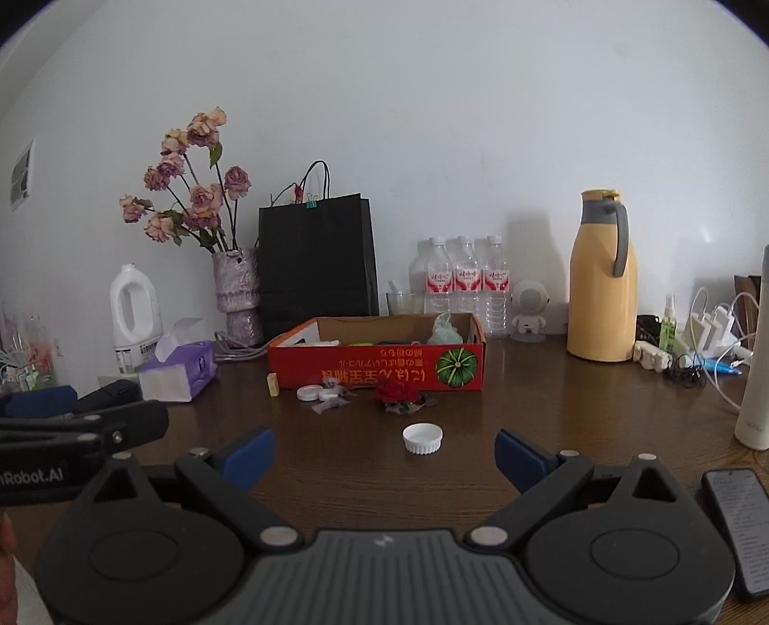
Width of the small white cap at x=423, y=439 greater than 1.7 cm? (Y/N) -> Y.
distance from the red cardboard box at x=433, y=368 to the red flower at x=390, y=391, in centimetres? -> 8.0 cm.
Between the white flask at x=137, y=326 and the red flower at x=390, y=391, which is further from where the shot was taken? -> The white flask.
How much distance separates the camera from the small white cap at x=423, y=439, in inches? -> 13.9 in.
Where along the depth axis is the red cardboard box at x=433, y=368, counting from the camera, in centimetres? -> 49.5 cm.
